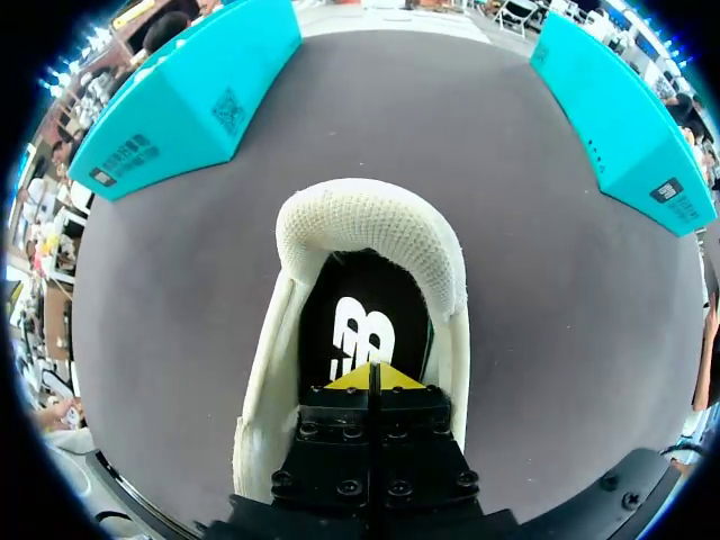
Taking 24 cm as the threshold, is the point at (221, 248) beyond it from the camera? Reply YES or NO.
NO
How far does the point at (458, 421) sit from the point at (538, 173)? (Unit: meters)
That's roughly 0.223 m.
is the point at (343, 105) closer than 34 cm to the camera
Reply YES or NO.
YES
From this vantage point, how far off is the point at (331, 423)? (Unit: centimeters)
The depth is 6.8 cm.
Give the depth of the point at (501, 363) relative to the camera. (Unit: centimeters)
It's about 14.6 cm away.
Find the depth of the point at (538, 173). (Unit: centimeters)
17.4 cm or so.
